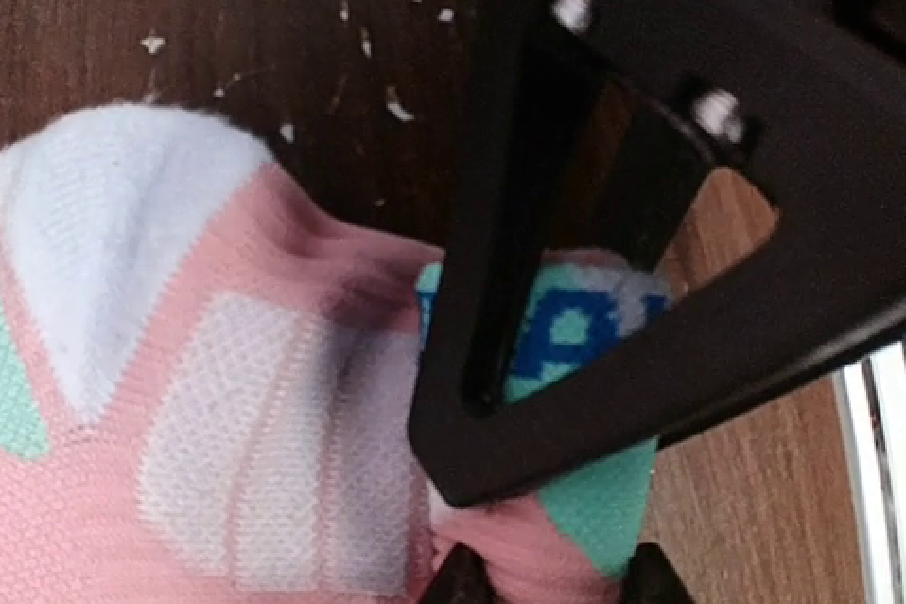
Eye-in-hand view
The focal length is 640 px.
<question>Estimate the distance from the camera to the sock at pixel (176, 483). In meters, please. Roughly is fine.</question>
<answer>0.07 m</answer>
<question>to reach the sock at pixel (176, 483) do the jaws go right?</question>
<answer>no</answer>
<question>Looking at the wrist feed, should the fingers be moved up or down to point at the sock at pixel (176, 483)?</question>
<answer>up</answer>
